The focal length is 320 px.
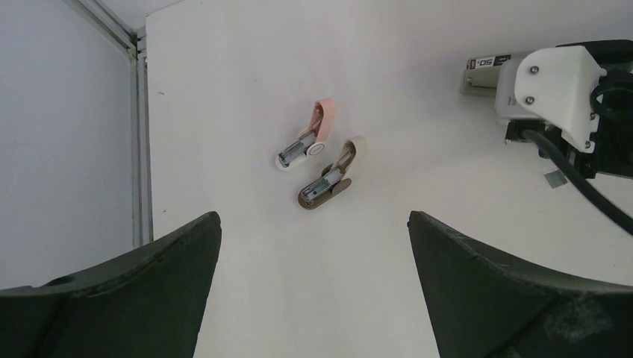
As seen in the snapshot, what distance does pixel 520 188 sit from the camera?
0.341 metres

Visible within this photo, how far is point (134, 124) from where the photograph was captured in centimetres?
53.3

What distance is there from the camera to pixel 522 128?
8.64 inches

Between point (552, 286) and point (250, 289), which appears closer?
point (552, 286)

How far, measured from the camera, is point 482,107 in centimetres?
37.9

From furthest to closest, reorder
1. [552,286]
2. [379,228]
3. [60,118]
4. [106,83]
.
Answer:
[106,83] > [60,118] > [379,228] > [552,286]

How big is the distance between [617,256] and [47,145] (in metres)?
0.628

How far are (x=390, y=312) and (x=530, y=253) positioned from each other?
15.1 centimetres

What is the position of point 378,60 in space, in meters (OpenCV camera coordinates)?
(0.080, -0.164, 0.431)

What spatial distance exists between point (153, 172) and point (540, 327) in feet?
1.579

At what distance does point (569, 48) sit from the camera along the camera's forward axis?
0.663 feet

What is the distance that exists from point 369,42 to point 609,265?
1.207ft

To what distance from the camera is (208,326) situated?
14.44 inches

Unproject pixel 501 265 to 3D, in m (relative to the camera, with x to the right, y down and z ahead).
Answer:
(0.047, 0.022, 0.083)

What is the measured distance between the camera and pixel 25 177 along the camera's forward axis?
35.0 cm

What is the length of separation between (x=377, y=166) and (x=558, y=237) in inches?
7.73

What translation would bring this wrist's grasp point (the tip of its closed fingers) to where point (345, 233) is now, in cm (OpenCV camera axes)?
(3.3, 4.1, 21.7)

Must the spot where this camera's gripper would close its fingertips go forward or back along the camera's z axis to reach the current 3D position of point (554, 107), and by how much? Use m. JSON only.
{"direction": "forward", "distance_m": 0.054}

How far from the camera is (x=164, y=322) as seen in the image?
0.095 meters

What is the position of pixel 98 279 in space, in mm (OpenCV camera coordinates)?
(-51, 23, 74)

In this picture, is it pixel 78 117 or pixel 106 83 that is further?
pixel 106 83

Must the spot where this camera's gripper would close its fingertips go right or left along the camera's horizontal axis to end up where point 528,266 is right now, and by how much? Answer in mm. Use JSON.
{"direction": "right", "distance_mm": 57}

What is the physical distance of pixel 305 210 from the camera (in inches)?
15.18

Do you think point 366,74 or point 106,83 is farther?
point 106,83

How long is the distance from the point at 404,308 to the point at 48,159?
444 millimetres

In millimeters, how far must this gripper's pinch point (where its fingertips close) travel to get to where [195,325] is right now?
65

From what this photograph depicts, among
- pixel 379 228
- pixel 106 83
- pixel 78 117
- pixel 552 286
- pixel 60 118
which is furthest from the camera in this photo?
pixel 106 83
